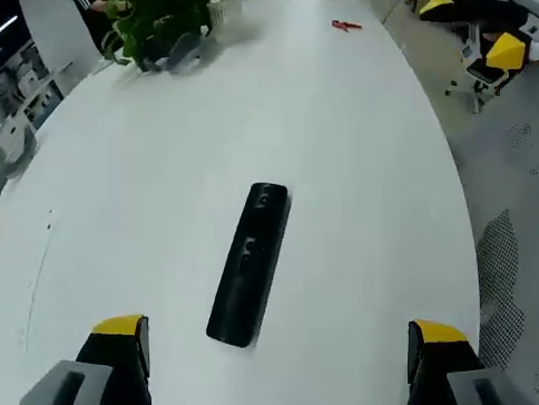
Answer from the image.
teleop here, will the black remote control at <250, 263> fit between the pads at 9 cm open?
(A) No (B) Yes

(B)

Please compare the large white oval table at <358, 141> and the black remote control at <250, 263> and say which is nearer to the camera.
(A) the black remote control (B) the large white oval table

(A)

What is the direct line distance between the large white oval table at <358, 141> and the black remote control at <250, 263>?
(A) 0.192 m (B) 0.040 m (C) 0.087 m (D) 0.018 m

(A)

